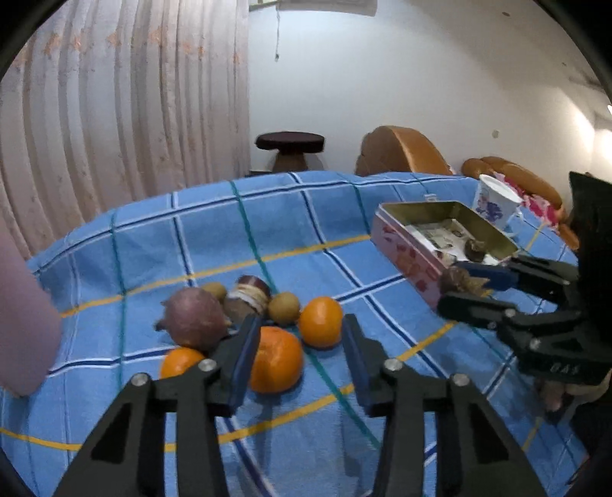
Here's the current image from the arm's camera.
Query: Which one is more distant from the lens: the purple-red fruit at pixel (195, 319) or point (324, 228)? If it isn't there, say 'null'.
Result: Point (324, 228)
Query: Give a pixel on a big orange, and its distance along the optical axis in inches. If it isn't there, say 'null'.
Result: (276, 359), 5.3 inches
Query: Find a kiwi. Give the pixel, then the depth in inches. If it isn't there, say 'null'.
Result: (284, 308), 7.2 inches
